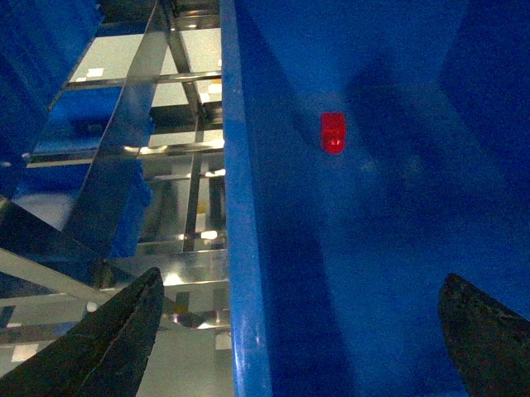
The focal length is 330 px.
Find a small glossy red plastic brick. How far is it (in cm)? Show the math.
Location: (332, 121)
Edge pixels: (333, 112), (333, 154)
Size in pixels = 154 − 112 = 42 px
Actual size ≈ 5.9 cm
Depth = focal length × actual size ÷ size in pixels = 330 × 5.9 ÷ 42 = 46.4 cm
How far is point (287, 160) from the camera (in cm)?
46.3
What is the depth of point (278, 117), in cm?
51.3
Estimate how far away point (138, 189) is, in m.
0.901
